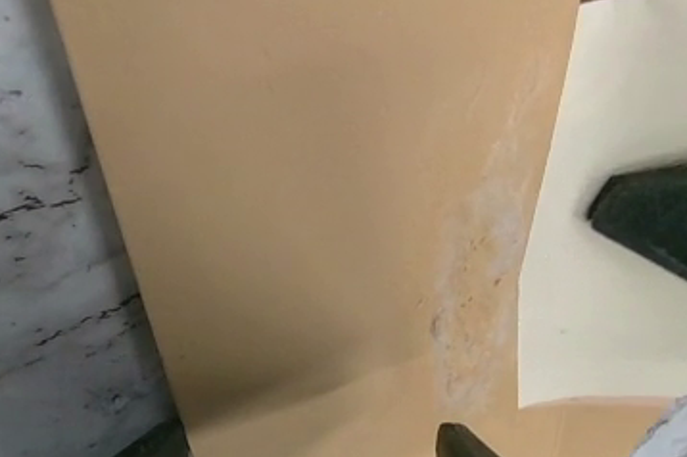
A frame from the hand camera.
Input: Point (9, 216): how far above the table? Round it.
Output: 0 cm.
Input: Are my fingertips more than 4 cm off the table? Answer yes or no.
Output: No.
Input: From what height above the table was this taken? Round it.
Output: 11 cm.
